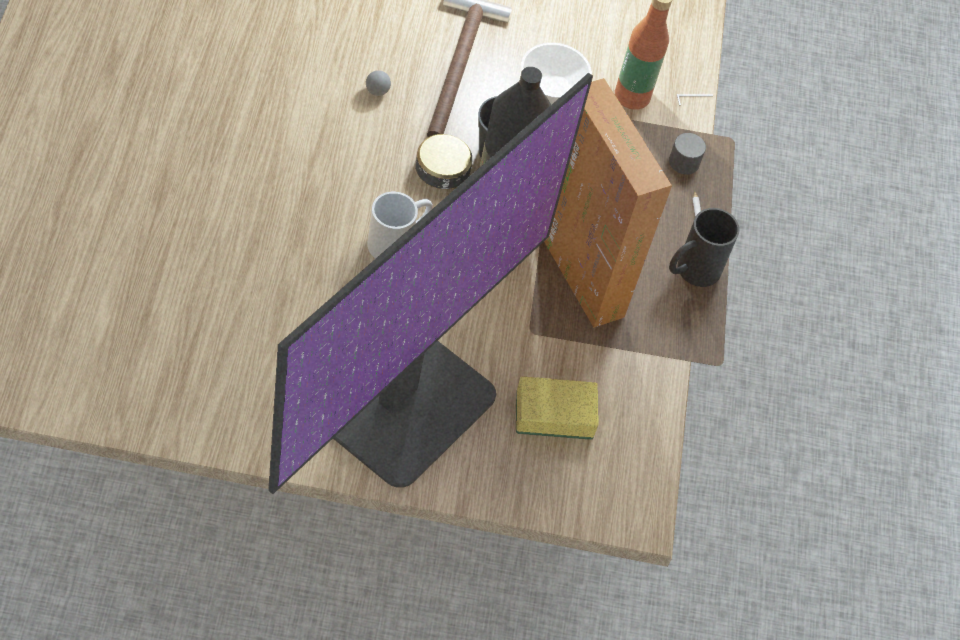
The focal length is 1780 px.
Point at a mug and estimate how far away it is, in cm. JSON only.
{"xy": [706, 247], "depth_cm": 258.5}
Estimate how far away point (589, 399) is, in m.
2.48
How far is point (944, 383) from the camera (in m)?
3.36
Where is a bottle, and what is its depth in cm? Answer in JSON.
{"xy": [644, 57], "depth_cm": 273.7}
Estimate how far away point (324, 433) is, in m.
2.25
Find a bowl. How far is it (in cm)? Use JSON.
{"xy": [556, 67], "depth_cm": 285.0}
